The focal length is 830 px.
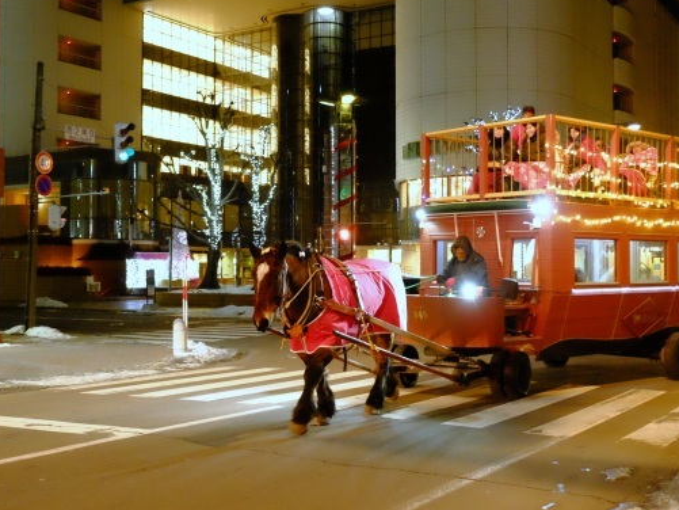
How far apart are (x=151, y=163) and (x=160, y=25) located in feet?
53.0

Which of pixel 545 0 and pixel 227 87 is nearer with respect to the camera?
pixel 545 0

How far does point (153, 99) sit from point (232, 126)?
6.92 meters

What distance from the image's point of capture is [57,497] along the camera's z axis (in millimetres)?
7126

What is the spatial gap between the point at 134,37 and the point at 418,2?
84.2 feet

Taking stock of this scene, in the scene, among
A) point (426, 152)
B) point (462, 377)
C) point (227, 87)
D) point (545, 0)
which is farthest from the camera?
point (227, 87)

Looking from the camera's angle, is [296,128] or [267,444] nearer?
[267,444]

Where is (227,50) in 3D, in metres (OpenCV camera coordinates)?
(-9.81, -17.82, 72.23)

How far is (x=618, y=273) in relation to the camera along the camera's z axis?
43.0 ft

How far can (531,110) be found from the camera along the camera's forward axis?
12716mm

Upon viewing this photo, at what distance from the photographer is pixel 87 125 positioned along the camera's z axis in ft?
197

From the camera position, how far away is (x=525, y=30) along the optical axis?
155 feet

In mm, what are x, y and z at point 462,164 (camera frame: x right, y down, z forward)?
(2123, -1551, 14122)

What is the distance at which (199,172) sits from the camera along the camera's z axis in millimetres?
65432

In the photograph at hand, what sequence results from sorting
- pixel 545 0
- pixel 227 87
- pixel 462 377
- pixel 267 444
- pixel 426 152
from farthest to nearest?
pixel 227 87 → pixel 545 0 → pixel 426 152 → pixel 462 377 → pixel 267 444

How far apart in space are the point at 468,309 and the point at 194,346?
403 inches

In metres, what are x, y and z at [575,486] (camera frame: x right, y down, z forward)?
(2.10, 2.06, 7.35)

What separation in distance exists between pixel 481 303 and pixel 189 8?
185 ft

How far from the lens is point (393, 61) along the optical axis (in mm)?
59353

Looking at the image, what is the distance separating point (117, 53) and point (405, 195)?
87.1 ft

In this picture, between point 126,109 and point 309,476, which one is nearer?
point 309,476

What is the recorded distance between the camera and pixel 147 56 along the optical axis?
66.5 meters

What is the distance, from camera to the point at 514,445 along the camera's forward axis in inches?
352
